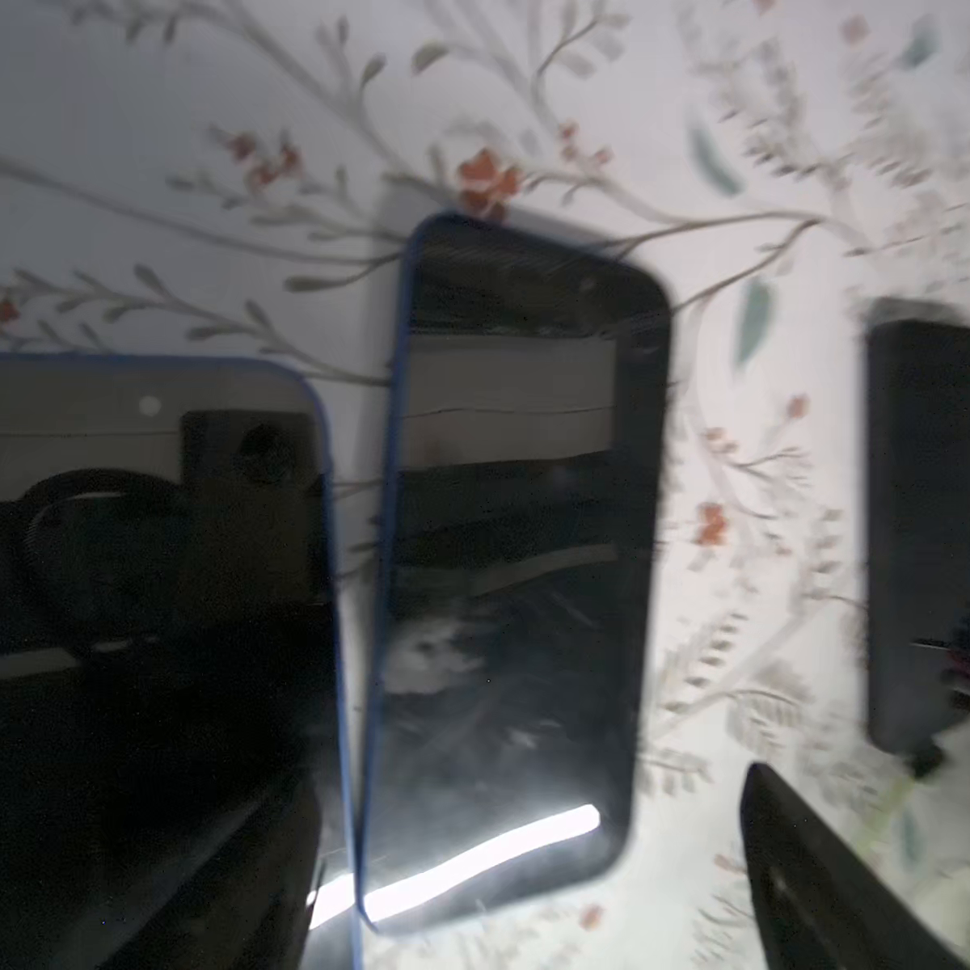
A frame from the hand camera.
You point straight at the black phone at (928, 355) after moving 15cm to the right and 4cm up.
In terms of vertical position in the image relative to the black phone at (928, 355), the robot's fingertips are further down.
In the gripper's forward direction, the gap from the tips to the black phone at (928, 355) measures 13cm.
